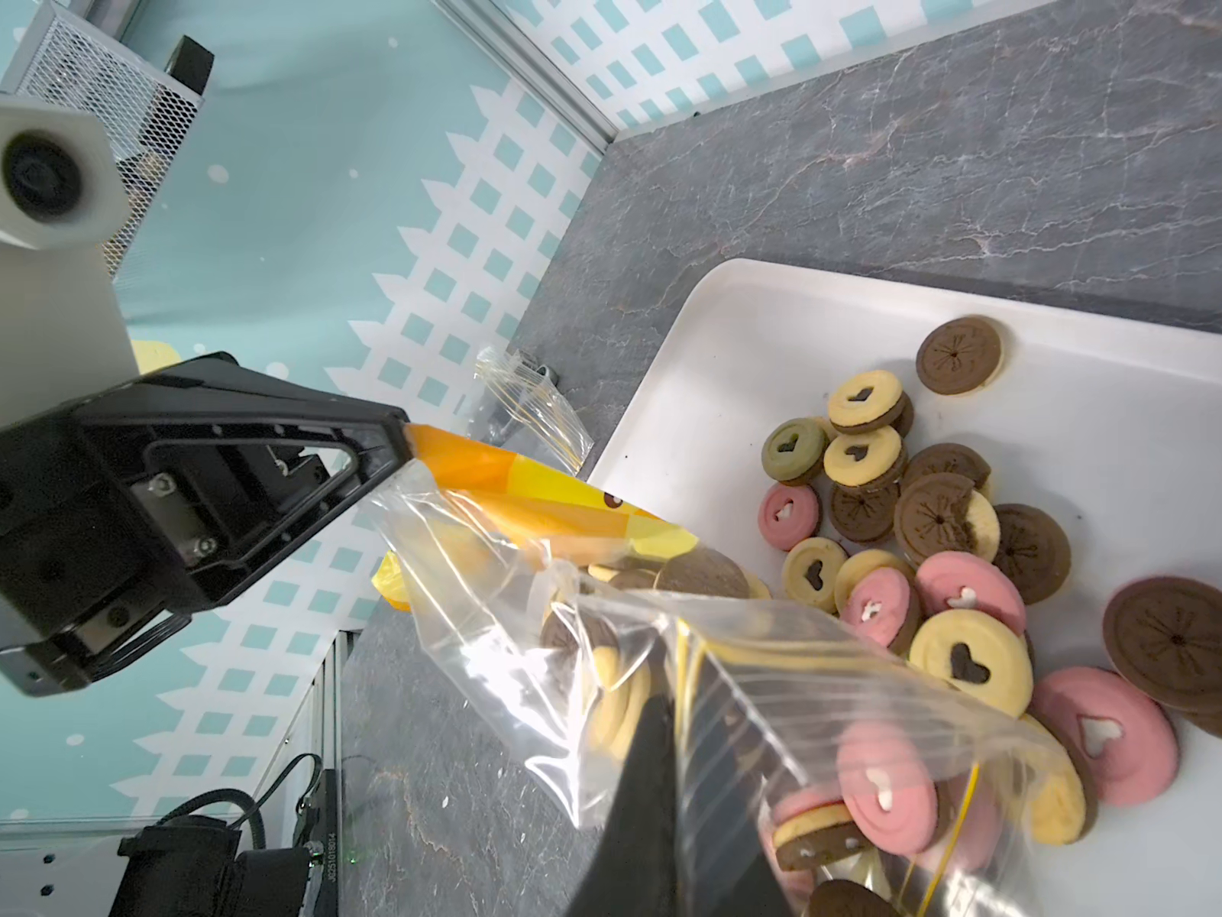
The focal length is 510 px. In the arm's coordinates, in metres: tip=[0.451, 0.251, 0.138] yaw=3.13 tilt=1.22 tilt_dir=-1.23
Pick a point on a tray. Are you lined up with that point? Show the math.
Tray: at (1221, 460)
Going straight down, the gripper lands at: (877, 771)
Offset right in the image: about 0.103 m
Offset up in the image: about 0.068 m
Image right, in the arm's axes = (cos(yaw), sin(yaw)) = (cos(3.13), sin(3.13)) = (-1.000, 0.012)
Image up, in the arm's axes = (-sin(yaw), cos(yaw)) = (-0.012, -1.000)
Move = offset right * image right + offset up * image up = 0.103 * (-1.000, 0.012) + 0.068 * (-0.012, -1.000) = (-0.104, -0.067) m
Goal = tip + move = (0.451, 0.251) + (-0.104, -0.067) = (0.347, 0.184) m
Length of the move = sqrt((-0.104)^2 + (-0.067)^2) = 0.124 m
Lined up (within 0.02 m)? 0.124 >= 0.02, so no
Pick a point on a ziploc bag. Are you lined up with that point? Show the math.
Ziploc bag: at (564, 545)
Going straight down, the gripper lands at: (877, 771)
Offset right in the image: about -0.049 m
Offset up in the image: about 0.052 m
Image right, in the arm's axes = (cos(yaw), sin(yaw)) = (cos(3.13), sin(3.13)) = (-1.000, 0.012)
Image up, in the arm's axes = (-sin(yaw), cos(yaw)) = (-0.012, -1.000)
Move = offset right * image right + offset up * image up = -0.049 * (-1.000, 0.012) + 0.052 * (-0.012, -1.000) = (0.048, -0.053) m
Goal = tip + move = (0.451, 0.251) + (0.048, -0.053) = (0.499, 0.198) m
Length of the move = sqrt(0.048^2 + (-0.053)^2) = 0.072 m
Lined up (within 0.02 m)? 0.072 >= 0.02, so no
